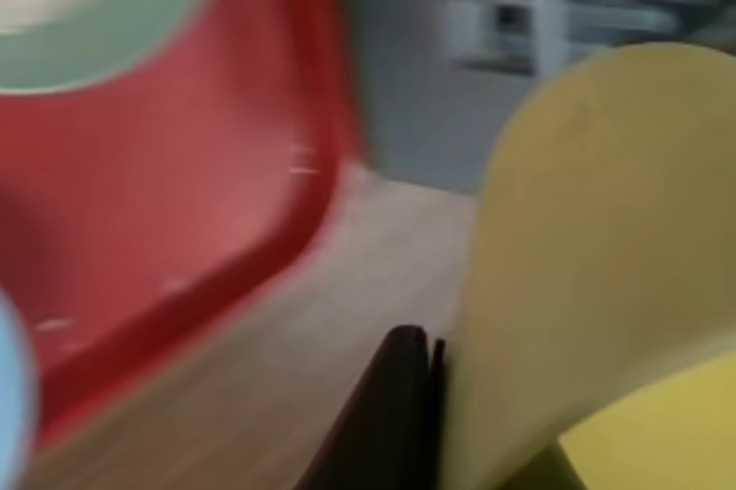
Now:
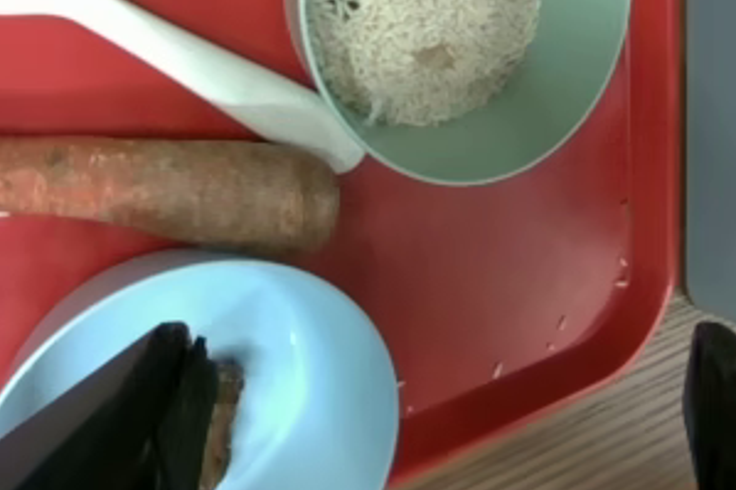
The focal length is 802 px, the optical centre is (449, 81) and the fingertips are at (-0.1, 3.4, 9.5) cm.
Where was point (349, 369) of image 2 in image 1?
out of view
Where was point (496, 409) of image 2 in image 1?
[176, 326]
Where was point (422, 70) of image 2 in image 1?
out of view
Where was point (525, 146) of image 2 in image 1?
[137, 40]
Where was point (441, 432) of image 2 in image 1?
[113, 363]
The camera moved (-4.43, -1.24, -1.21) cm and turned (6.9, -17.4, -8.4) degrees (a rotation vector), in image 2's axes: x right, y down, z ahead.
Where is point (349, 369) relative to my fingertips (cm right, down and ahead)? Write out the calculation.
Match in image 1: out of view, so can't triangulate
Estimated depth ≈ 25.9 cm
Right of the camera = (x − centre x) × depth / focal length = (349 − 449) × 25.9 / 802 = -3.2 cm
Down from the camera = (y − centre y) × depth / focal length = (369 − 81) × 25.9 / 802 = 9.3 cm
From the fingertips = (right, down, depth) − fingertips = (-3.2, 9.3, 25.9) − (-0.1, 3.4, 9.5) = (-3.1, 5.9, 16.4) cm
Between the fingers? no
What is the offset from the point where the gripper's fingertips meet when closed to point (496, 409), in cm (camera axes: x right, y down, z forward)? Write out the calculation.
Match in image 1: (176, 326)
Lens distortion: small
Without the rotation = (176, 326) rotated by (-6.9, 17.4, 8.4) degrees = (385, 393)
Shift in x = 385 − 496 = -111 px
Pixels from centre = 385 − 449 = -64 px
Depth = (focal length × move right − pixels from centre × move ahead) / shift = (802 × (-4.43) − (-64) × (-1.21)) / (-111) = (-3552.86 − 77.44) / (-111) = -3630.3 / (-111) = 32.7 cm
Right of the camera = (x − centre x) × depth / focal length = (496 − 449) × 32.7 / 802 = 1.9 cm
Down from the camera = (y − centre y) × depth / focal length = (409 − 81) × 32.7 / 802 = 13.4 cm
From the fingertips = (right, down, depth) − fingertips = (1.9, 13.4, 32.7) − (-0.1, 3.4, 9.5) = (2.0, 10.0, 23.2) cm
Between the fingers? no
